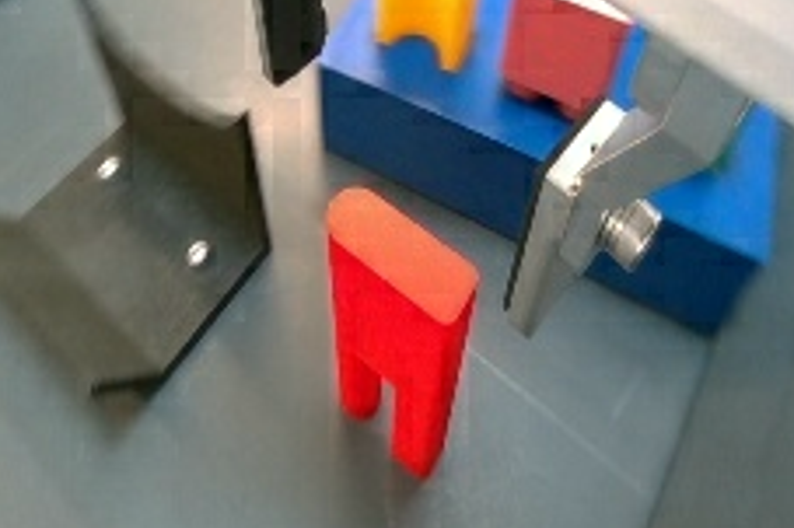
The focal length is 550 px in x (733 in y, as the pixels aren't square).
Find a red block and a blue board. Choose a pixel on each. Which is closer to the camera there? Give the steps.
Red block: pixel (564, 43), depth ≈ 24.9 cm
Blue board: pixel (459, 141), depth ≈ 28.0 cm
Depths: 24.9 < 28.0
Answer: red block
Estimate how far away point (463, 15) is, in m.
0.275
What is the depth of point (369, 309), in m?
0.187
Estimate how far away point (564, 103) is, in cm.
26.8
